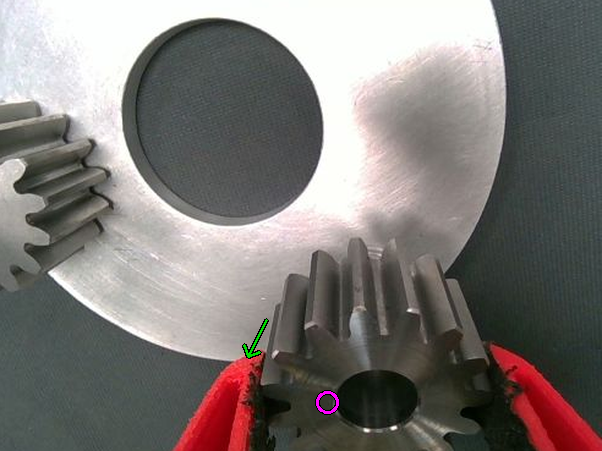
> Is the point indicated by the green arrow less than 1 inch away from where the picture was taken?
Nope
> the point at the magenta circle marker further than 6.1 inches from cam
Nope
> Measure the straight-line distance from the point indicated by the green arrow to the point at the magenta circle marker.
0.7 inches
